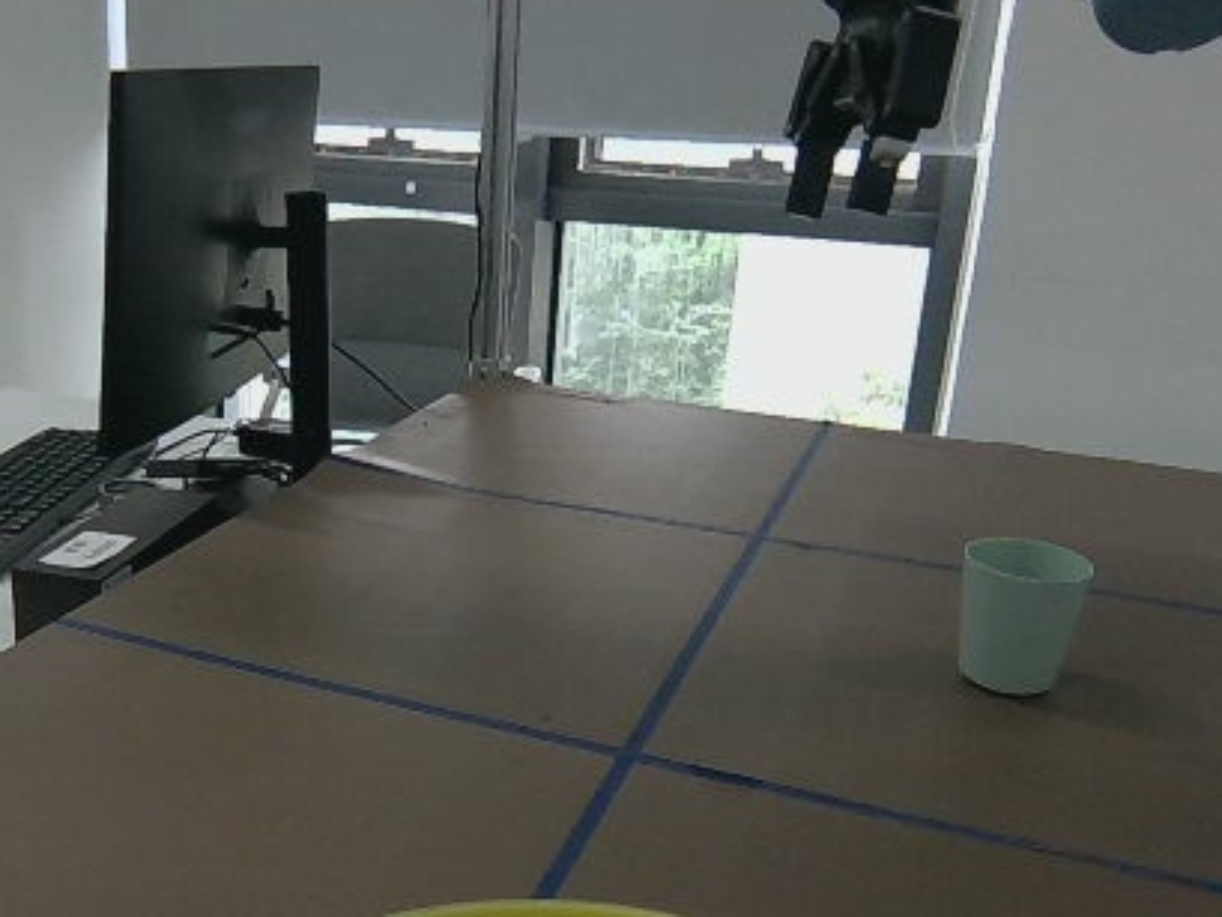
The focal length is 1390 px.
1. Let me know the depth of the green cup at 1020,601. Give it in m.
0.86
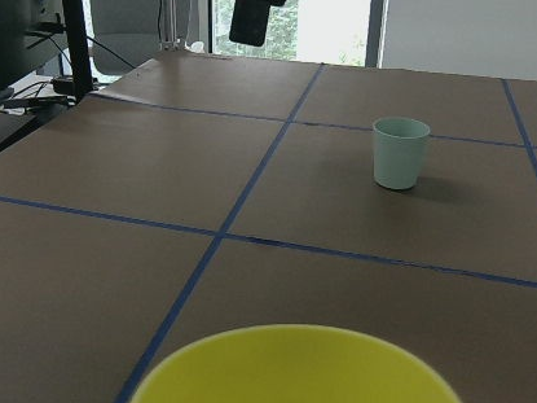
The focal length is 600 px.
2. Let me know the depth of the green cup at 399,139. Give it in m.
0.80
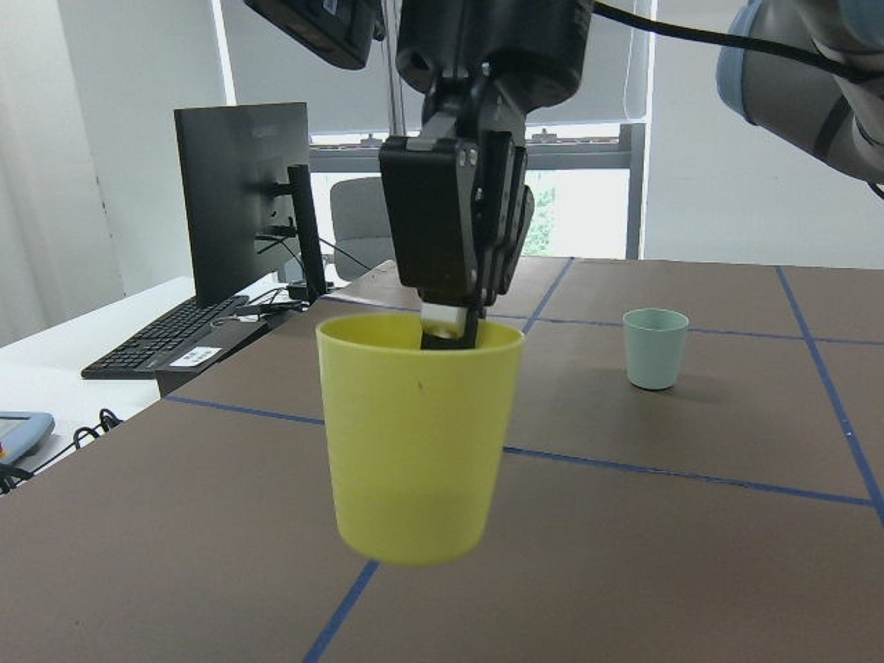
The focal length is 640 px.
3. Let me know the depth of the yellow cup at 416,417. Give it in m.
0.24
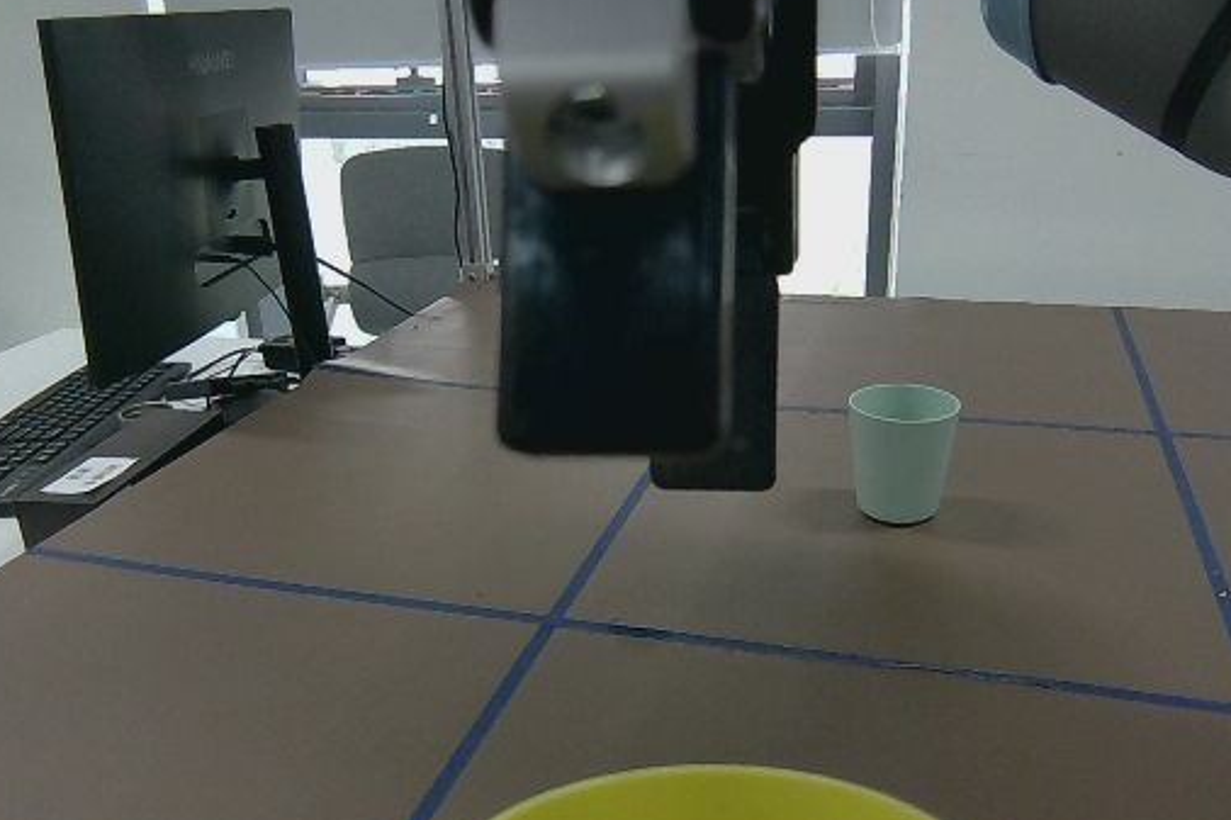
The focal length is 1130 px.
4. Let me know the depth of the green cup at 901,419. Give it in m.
0.83
